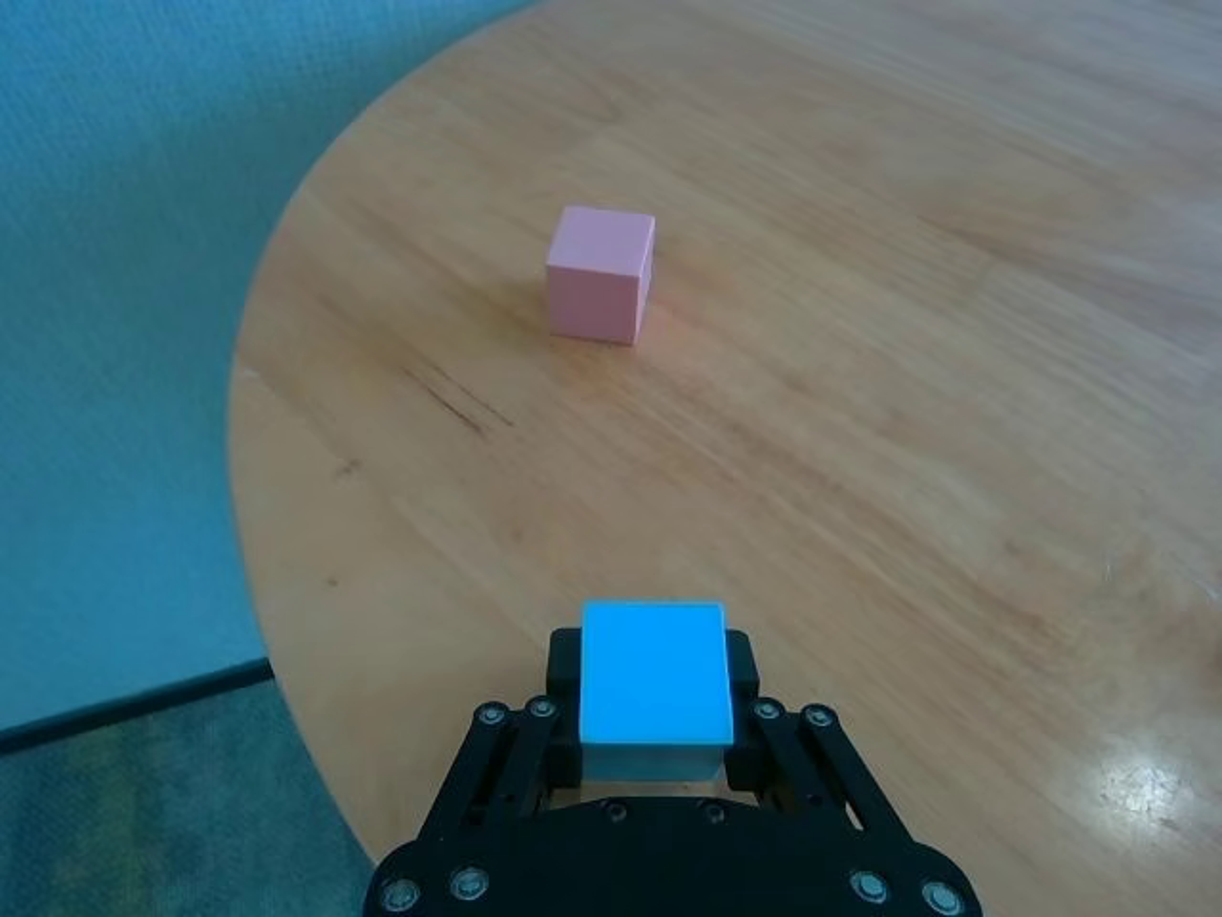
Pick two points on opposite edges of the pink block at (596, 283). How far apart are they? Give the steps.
Real span ~ 4.2 cm
Edge pixels: (589, 338), (607, 209)
Span in pixels = sqrt((607 - 589)**2 + (338 - 209)**2) = 130 px
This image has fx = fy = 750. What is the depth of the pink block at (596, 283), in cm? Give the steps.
Depth = focal length * real span / span in pixels = 750 * 4.2 / 130 = 24.2 cm
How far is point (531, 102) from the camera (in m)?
0.342
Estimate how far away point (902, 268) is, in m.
0.278
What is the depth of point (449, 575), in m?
0.200
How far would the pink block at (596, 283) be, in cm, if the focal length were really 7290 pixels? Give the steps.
Depth = focal length * real span / span in pixels = 7290 * 4.2 / 130 = 235.5 cm
